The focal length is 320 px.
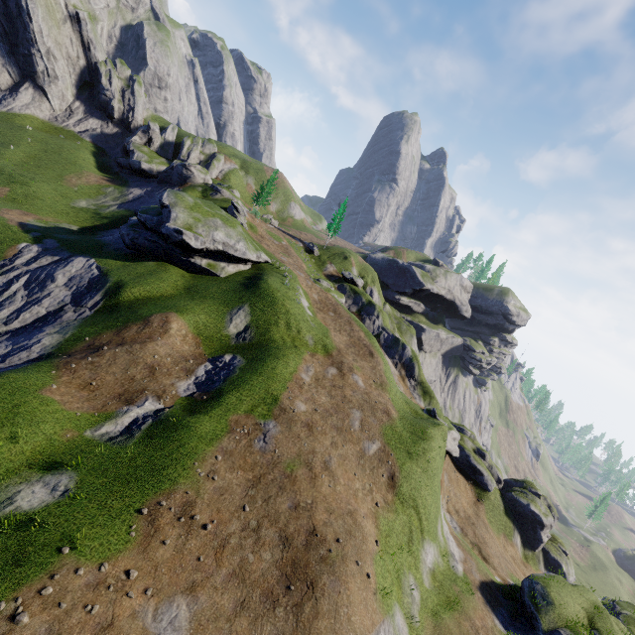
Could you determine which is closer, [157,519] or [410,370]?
[157,519]

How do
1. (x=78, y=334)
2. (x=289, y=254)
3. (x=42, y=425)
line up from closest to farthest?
(x=42, y=425) < (x=78, y=334) < (x=289, y=254)

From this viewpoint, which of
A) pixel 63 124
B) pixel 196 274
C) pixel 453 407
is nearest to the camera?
pixel 196 274

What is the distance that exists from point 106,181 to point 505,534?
75.2 m

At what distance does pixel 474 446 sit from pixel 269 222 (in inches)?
1919

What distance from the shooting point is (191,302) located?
29.8 meters

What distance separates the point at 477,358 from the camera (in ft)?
250

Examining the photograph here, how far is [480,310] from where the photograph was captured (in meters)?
78.6

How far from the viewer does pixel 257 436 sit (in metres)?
19.7

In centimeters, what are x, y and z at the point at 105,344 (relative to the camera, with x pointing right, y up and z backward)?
(-1570, -202, -2353)

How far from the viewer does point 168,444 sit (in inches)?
675

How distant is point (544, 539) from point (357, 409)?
3027 cm

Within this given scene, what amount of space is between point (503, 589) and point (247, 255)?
38.0 metres

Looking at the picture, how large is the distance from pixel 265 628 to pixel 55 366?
62.9 feet

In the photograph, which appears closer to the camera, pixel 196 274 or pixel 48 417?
pixel 48 417

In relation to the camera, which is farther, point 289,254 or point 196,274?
point 289,254

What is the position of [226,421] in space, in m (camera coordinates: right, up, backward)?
(-5.68, -6.49, -19.86)

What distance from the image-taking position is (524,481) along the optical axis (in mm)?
38906

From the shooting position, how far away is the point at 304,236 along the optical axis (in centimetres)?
6719

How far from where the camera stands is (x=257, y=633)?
39.6 feet

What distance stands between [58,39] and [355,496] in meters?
87.1

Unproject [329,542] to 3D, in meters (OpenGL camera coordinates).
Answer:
(0.61, -10.97, -15.49)

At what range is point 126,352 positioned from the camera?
22875mm
